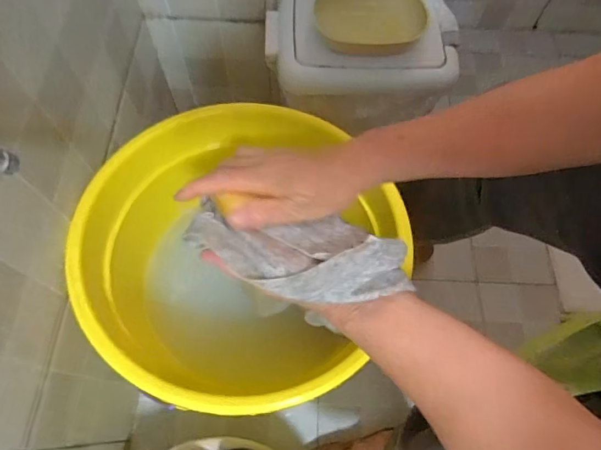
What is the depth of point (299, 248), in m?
0.304
